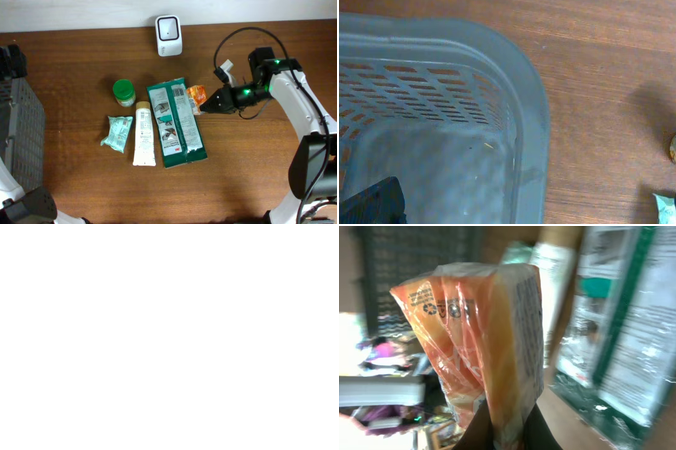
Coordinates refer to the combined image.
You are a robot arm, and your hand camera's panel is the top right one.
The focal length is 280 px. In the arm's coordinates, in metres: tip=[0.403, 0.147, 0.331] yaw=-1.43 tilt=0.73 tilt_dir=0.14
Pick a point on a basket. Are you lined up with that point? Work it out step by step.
Basket: pixel (438, 67)
Where the gripper would land if lowered vertically: (540, 183)
Offset right in the image ≈ -0.074 m
Offset up in the image ≈ 0.078 m
Image right, in the arm's axes = (cos(yaw), sin(yaw)) = (cos(-1.43), sin(-1.43)) = (0.140, -0.990)
Image up, in the arm's axes = (-sin(yaw), cos(yaw)) = (0.990, 0.140)
Move = offset right × image right + offset up × image up = -0.074 × (0.140, -0.990) + 0.078 × (0.990, 0.140) = (0.067, 0.084) m
New position = tip + move = (0.403, 0.147) + (0.067, 0.084) = (0.470, 0.231) m
Length of the move = √(0.067² + 0.084²) = 0.107 m
Lined up (within 0.02 m)? 0.107 ≥ 0.02, so no
